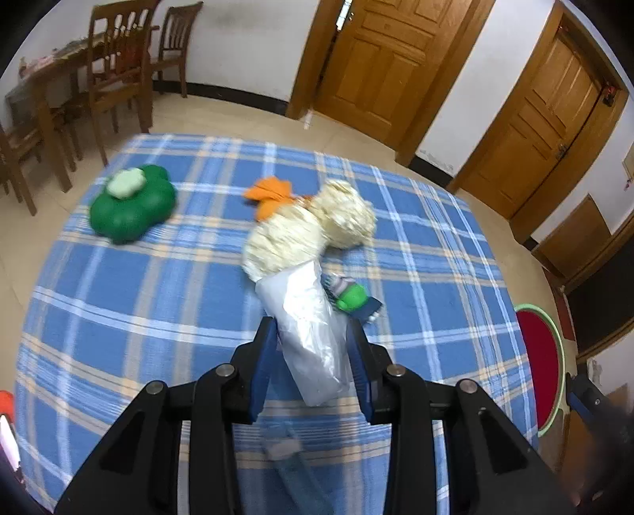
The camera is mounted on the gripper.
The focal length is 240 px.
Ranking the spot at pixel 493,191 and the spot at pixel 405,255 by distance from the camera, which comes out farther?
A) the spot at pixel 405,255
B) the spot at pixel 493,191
B
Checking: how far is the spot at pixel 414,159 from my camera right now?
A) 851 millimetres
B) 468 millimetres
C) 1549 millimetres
C
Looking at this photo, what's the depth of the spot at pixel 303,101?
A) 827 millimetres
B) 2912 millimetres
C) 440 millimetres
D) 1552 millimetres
D
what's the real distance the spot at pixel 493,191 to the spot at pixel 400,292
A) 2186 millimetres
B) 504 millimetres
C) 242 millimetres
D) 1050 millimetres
A
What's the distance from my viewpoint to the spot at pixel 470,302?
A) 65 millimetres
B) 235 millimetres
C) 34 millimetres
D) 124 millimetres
B
